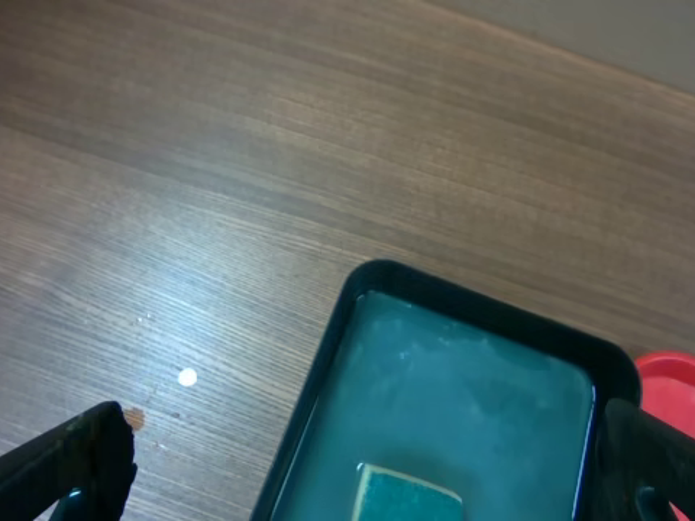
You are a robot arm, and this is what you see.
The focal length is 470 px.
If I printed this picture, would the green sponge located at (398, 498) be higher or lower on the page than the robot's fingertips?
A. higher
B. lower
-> B.
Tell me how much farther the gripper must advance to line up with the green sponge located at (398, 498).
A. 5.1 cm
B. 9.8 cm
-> B.
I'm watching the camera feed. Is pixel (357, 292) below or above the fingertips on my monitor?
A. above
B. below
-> A.
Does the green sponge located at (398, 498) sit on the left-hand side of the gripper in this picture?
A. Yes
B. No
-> B.
